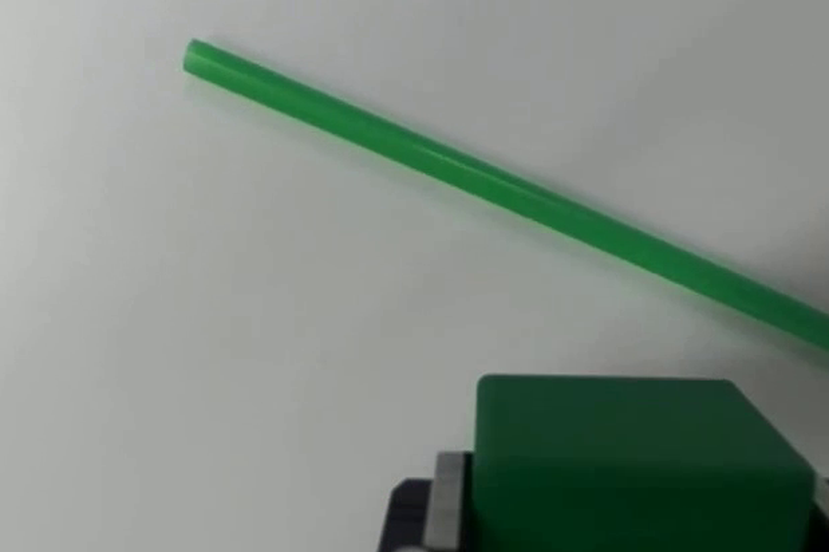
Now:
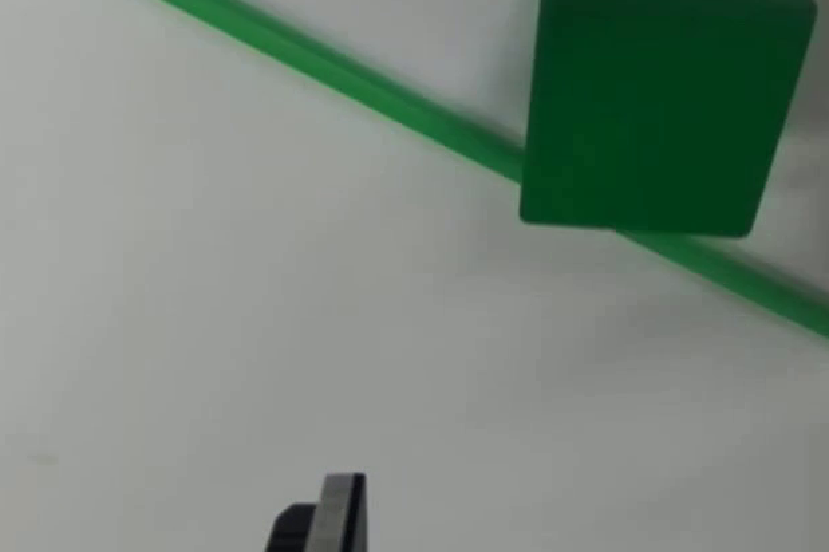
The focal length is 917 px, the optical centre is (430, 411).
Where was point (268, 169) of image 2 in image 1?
[407, 272]
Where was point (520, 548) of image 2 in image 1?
out of view
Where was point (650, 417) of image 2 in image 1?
out of view
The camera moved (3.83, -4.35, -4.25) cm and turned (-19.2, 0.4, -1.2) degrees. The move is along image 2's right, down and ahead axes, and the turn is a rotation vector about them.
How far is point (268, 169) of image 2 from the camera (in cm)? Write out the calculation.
Same point in image 1: (407, 272)
Lens distortion: small
With the camera's turn undone = (407, 272) rotated by (19.2, -0.4, 1.2) degrees = (404, -74)
Parallax in y = -74 − 169 = -243 px
Pixels from centre = -74 − 411 = -485 px
Depth = (focal length × move down − pixels from centre × move ahead) / parallax = (917 × (-4.35) − (-485) × (-4.25)) / (-243) = (-3988.95 − 2061.25) / (-243) = -6050.2 / (-243) = 24.9 cm
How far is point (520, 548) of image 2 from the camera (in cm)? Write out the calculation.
Same point in image 1: out of view, so can't triangulate
Estimated depth ≈ 34.6 cm
